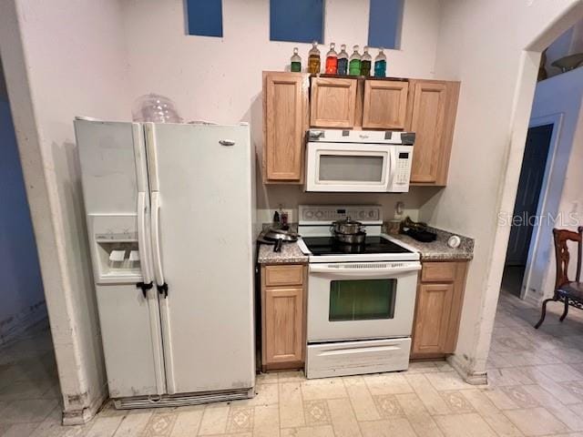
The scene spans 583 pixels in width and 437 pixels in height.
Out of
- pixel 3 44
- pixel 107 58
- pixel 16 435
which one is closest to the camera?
pixel 3 44

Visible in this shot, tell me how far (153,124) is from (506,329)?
11.4 ft

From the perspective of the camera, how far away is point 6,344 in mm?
2143

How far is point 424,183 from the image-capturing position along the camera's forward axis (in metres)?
2.08

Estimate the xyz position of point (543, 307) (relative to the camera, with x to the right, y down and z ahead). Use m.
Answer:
(2.48, 0.87, 2.45)

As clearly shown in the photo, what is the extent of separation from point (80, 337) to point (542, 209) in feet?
14.5

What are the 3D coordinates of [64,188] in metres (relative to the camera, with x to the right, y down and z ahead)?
(-1.24, -0.17, 1.36)

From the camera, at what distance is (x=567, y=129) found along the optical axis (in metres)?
2.66

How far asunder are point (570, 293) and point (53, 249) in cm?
393

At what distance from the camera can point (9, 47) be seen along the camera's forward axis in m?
1.14

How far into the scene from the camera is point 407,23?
85.7 inches

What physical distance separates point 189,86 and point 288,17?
3.58ft

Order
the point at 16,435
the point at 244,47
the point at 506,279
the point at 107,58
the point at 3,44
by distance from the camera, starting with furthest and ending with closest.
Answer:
the point at 506,279 → the point at 244,47 → the point at 107,58 → the point at 16,435 → the point at 3,44

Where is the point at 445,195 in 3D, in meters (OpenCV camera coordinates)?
(1.32, -0.20, 2.12)

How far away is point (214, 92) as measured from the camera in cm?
214

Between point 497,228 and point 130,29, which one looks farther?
point 130,29

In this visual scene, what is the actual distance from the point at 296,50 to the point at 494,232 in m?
1.98

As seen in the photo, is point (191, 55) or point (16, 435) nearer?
point (16, 435)

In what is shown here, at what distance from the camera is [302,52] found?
7.09ft

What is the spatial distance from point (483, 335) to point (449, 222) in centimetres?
86

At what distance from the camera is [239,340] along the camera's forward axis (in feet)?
5.24

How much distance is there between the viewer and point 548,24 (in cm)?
130

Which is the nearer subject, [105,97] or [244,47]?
[105,97]
